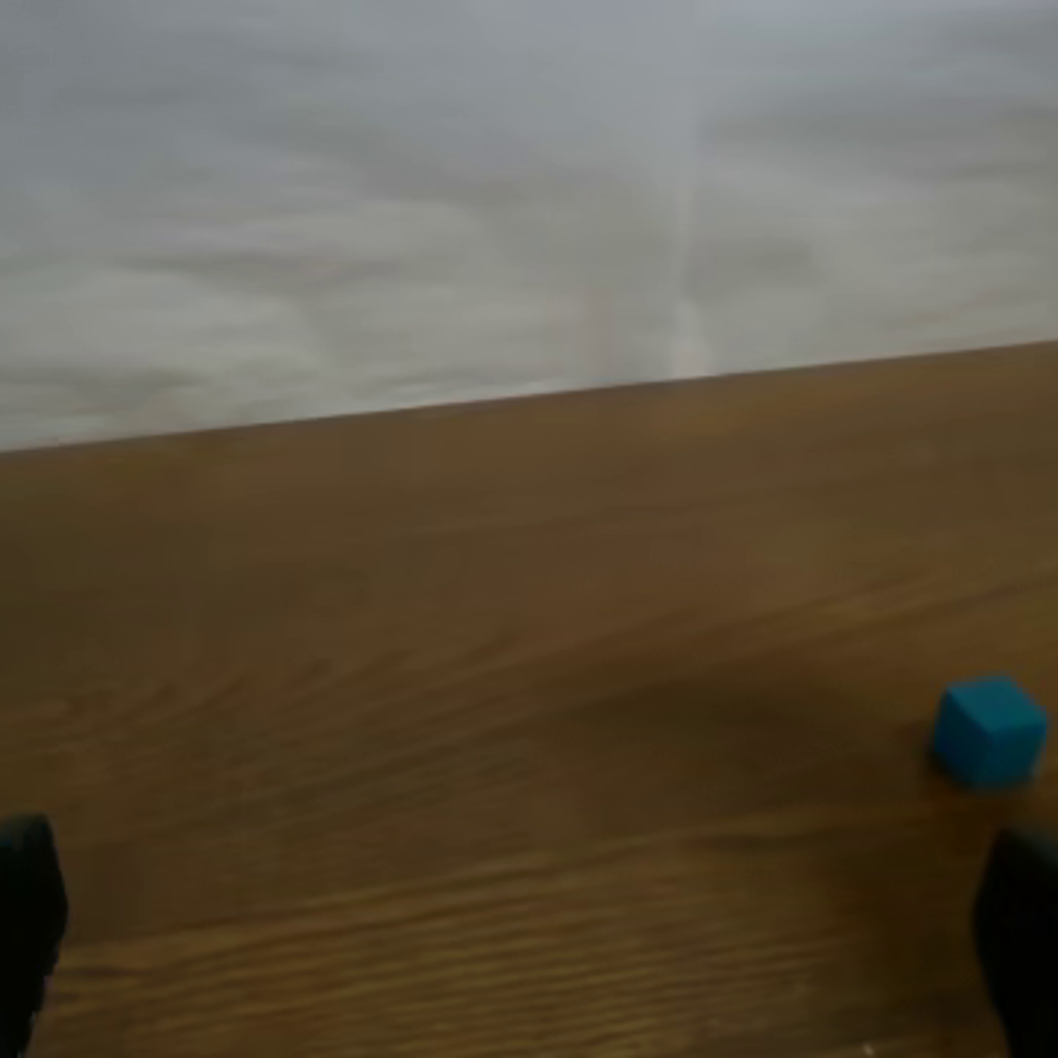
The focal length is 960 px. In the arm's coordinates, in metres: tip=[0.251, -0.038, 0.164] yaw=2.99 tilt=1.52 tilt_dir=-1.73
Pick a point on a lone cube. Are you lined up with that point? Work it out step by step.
Lone cube: at (991, 730)
Where the gripper would land if it went straight down: below the image
Offset right in the image ≈ 0.151 m
Offset up in the image ≈ 0.193 m
Image right, in the arm's axes = (cos(yaw), sin(yaw)) = (cos(2.99), sin(2.99)) = (-0.989, 0.151)
Image up, in the arm's axes = (-sin(yaw), cos(yaw)) = (-0.151, -0.989)
Move = offset right × image right + offset up × image up = 0.151 × (-0.989, 0.151) + 0.193 × (-0.151, -0.989) = (-0.178, -0.168) m
Goal = tip + move = (0.251, -0.038) + (-0.178, -0.168) = (0.073, -0.206) m
Distance to move = √((-0.178)² + (-0.168)²) = 0.245 m
Lined up (within 0.02 m)? 0.245 ≥ 0.02, so no
